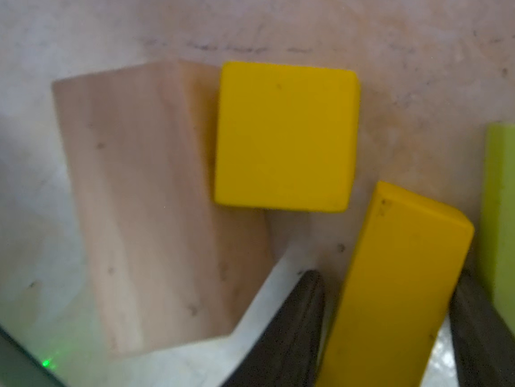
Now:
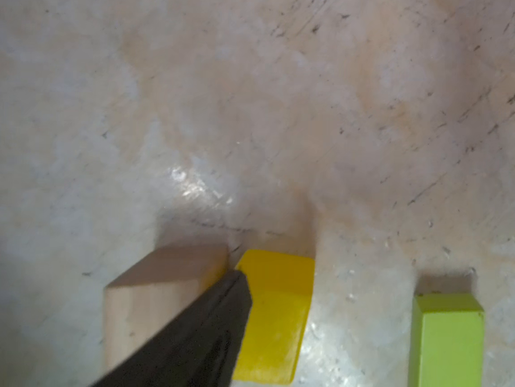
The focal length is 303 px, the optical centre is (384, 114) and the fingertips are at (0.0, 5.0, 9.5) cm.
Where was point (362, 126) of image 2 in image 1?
out of view
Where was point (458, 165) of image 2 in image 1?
out of view
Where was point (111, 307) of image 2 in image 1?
[63, 106]
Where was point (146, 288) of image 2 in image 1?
[105, 76]
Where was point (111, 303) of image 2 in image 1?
[62, 100]
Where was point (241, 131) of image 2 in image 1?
out of view
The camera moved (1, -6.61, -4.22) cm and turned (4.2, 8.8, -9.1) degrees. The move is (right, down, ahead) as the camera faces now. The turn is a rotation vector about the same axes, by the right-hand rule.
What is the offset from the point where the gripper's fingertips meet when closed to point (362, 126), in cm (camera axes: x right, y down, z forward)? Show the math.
Match in image 1: out of view, so can't triangulate
Depth ~ 14.1 cm
Right of the camera = (x - centre x) * depth / focal length = (362 - 384) * 14.1 / 303 = -1.0 cm
Down from the camera = (y - centre y) * depth / focal length = (126 - 114) * 14.1 / 303 = 0.6 cm
Offset = (right, down, depth) - fingertips = (-1.0, 0.6, 14.1) - (0.0, 5.0, 9.5) = (-1.0, -4.4, 4.6) cm
Would the fingertips close on that exact spot? no
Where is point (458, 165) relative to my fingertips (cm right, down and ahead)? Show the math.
Match in image 1: out of view, so can't triangulate
Depth ~ 14.9 cm
Right of the camera = (x - centre x) * depth / focal length = (458 - 384) * 14.9 / 303 = 3.6 cm
Down from the camera = (y - centre y) * depth / focal length = (165 - 114) * 14.9 / 303 = 2.5 cm
Offset = (right, down, depth) - fingertips = (3.6, 2.5, 14.9) - (0.0, 5.0, 9.5) = (3.6, -2.5, 5.4) cm
Would the fingertips close on that exact spot? no
